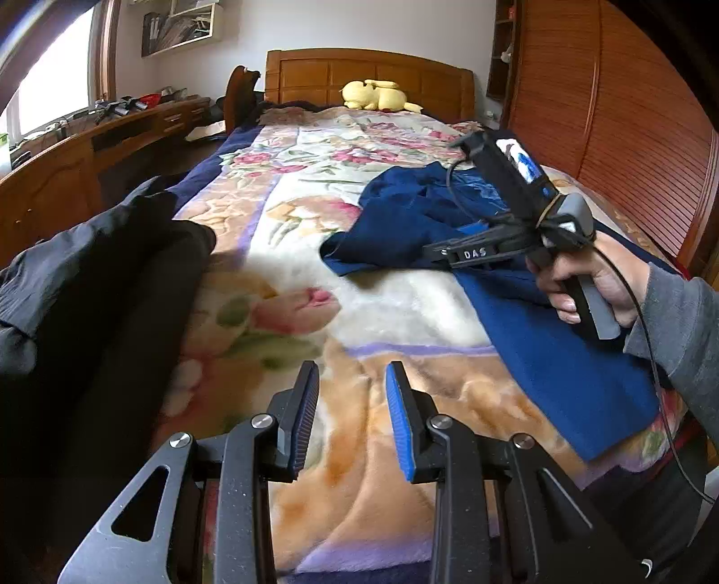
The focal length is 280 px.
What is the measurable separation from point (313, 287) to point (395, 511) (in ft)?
0.688

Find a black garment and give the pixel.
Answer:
(104, 288)

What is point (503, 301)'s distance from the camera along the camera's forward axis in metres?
0.242

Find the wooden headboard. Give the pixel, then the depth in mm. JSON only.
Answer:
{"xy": [369, 72], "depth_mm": 1324}

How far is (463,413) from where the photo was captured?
0.152m

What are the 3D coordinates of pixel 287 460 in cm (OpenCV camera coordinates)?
(-1.8, 4.3, 6.4)

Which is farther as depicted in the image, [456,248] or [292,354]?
[456,248]

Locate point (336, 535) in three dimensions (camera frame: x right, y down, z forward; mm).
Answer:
(-8, 108, 94)

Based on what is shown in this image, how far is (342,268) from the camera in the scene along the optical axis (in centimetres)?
28.1

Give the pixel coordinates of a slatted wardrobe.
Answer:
(629,135)

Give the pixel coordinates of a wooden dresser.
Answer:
(68, 180)

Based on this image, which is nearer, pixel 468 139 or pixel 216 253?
pixel 468 139

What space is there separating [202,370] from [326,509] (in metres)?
0.134

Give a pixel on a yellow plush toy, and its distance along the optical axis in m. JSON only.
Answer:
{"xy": [375, 95], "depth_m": 1.246}

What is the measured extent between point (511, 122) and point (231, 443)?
1.958 meters

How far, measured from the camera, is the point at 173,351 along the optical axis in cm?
18.2

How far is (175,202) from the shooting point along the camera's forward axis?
0.701 ft

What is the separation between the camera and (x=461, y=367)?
199mm

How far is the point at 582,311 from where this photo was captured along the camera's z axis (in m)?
0.180

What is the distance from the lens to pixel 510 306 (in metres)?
0.236

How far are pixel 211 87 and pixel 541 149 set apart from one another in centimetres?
211.8

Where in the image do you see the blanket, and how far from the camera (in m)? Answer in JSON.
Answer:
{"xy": [315, 216], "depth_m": 0.384}

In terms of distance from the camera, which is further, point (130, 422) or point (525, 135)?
point (525, 135)
